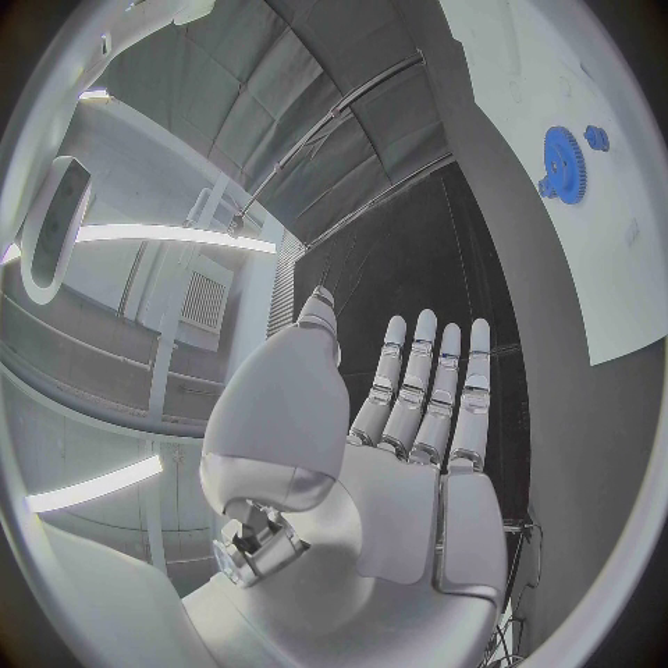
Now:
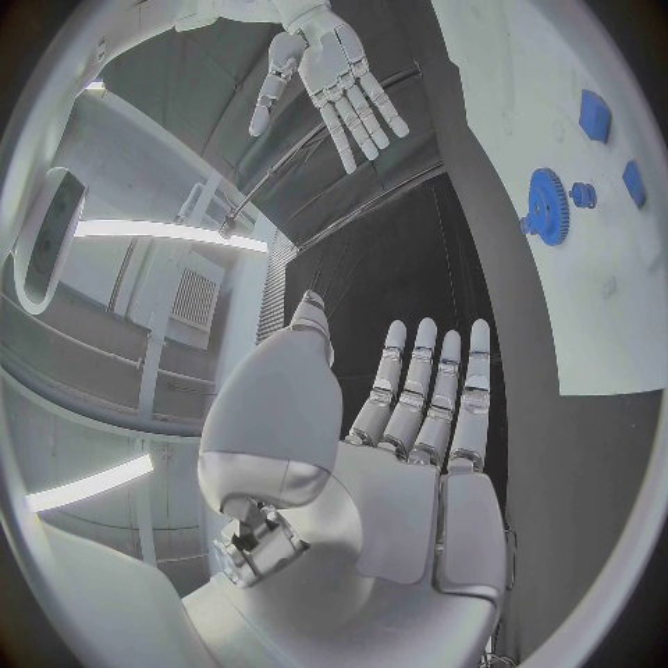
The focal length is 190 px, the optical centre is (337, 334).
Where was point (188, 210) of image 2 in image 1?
[196, 215]
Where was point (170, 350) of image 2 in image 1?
[180, 352]
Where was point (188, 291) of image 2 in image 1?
[198, 294]
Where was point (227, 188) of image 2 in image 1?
[234, 191]
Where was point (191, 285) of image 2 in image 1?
[200, 288]
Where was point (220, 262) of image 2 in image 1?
[229, 264]
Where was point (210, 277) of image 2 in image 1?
[219, 280]
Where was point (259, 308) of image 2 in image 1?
[268, 308]
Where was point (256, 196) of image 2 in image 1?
[263, 195]
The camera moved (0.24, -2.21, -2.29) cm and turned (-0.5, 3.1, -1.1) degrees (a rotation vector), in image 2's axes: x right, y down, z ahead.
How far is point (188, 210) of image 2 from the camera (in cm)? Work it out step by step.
Match in image 1: (196, 215)
Lens distortion: too large to triangulate
Depth ~ 159.9 cm
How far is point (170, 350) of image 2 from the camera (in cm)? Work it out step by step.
Match in image 1: (180, 352)
Lens distortion: too large to triangulate
Depth ~ 146.9 cm
